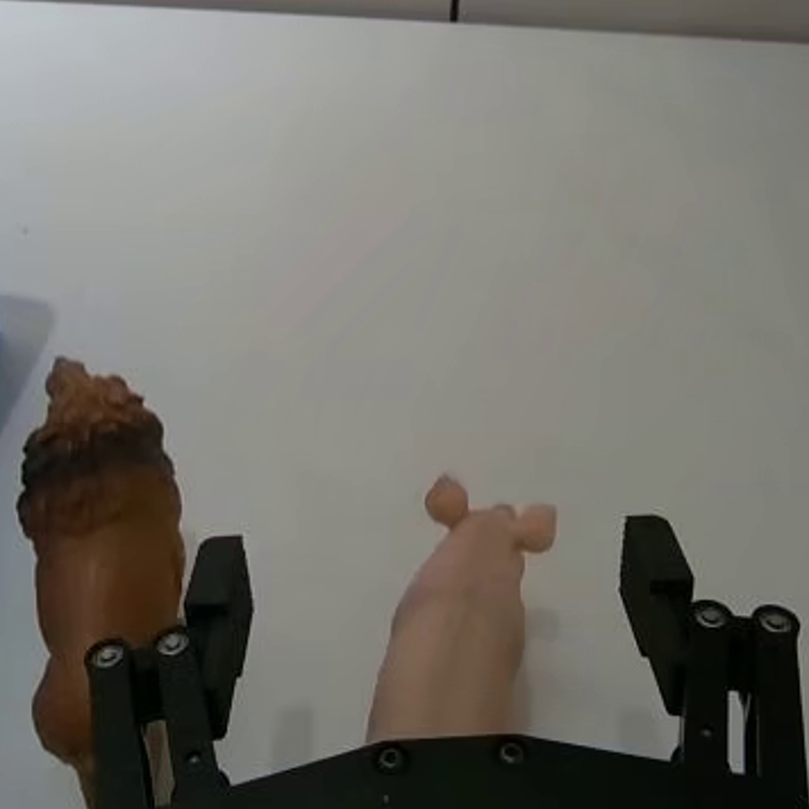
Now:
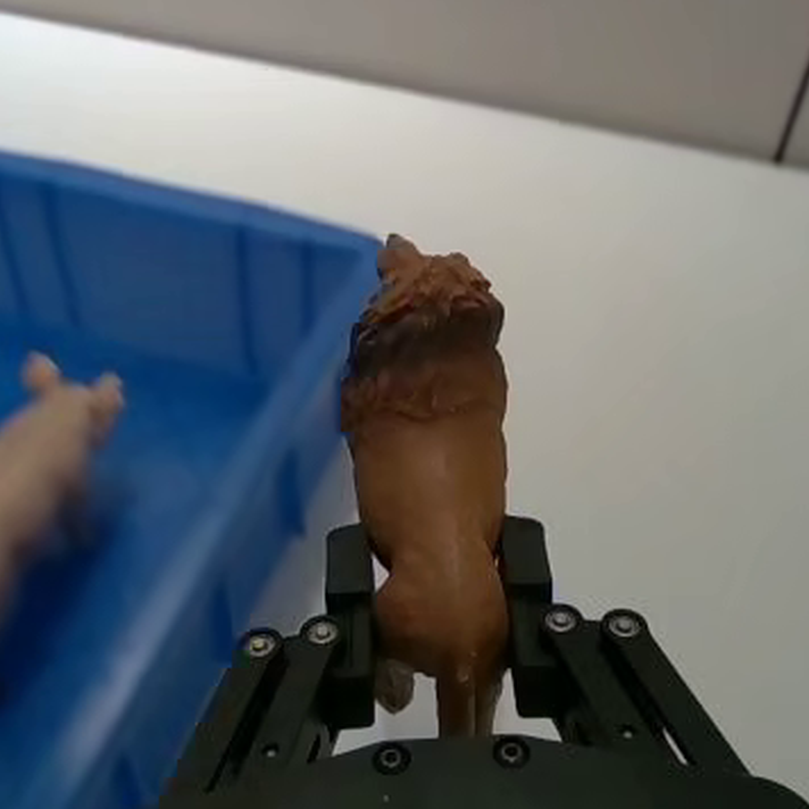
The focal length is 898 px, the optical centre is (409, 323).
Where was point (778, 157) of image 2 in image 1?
[450, 17]
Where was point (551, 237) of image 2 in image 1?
[217, 124]
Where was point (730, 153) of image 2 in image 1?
[404, 19]
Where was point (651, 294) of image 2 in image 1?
[321, 161]
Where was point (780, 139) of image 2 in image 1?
out of view
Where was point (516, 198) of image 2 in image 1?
[181, 92]
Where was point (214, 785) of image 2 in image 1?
on the gripper
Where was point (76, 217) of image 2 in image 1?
out of view
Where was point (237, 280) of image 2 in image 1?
out of view
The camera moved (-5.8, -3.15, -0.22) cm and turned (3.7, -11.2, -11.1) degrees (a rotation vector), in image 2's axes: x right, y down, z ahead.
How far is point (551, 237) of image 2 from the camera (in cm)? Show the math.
Match in image 1: (217, 124)
Lens distortion: small
With the camera's turn undone = (217, 124) rotated by (-3.7, 11.2, 11.1) degrees = (430, 172)
Parallax in x = 430 - 551 = -121 px
Pixels from centre = 430 - 409 = 21 px
Depth = (focal length · move right - pixels from centre · move ahead) / parallax = (898 · (-5.8) - 21 · (-0.22)) / (-121) = (-5208.4 - (-4.62)) / (-121) = -5203.78 / (-121) = 43.0 cm
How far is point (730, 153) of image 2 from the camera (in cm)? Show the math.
Match in image 1: (404, 19)
Lens distortion: small
With the camera's turn undone = (404, 19) rotated by (-3.7, 11.2, 11.1) degrees = (633, 97)
Parallax in x = 633 - 730 = -97 px
Pixels from centre = 633 - 409 = 224 px
Depth = (focal length · move right - pixels from centre · move ahead) / parallax = (898 · (-5.8) - 224 · (-0.22)) / (-97) = (-5208.4 - (-49.28)) / (-97) = -5159.12 / (-97) = 53.2 cm
